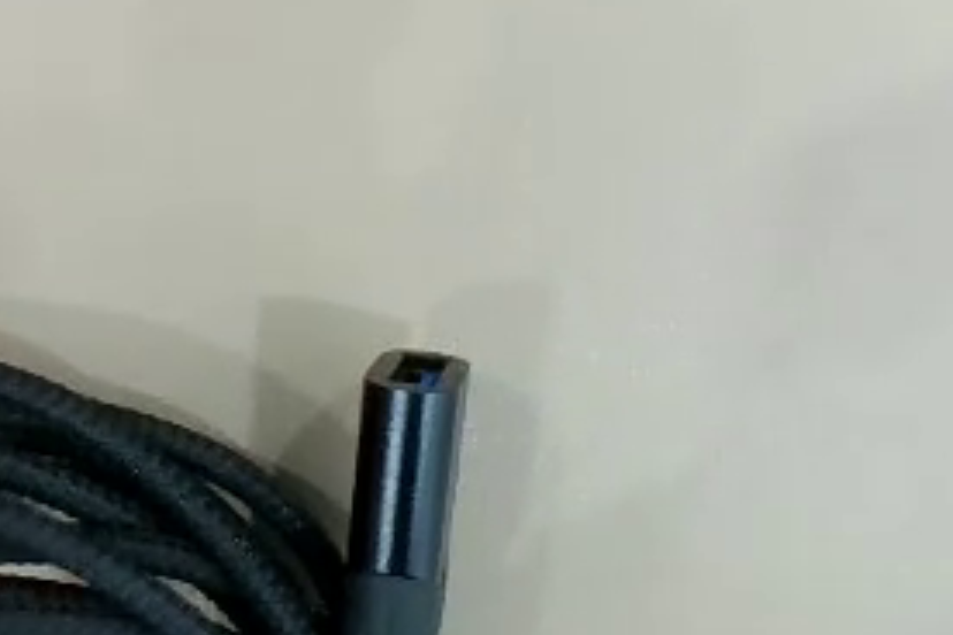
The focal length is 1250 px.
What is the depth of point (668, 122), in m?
0.14
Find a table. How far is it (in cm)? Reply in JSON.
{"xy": [916, 139], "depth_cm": 14.8}
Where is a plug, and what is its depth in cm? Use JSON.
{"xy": [402, 453], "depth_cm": 13.1}
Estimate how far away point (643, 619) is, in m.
0.16
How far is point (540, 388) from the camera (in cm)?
15.1
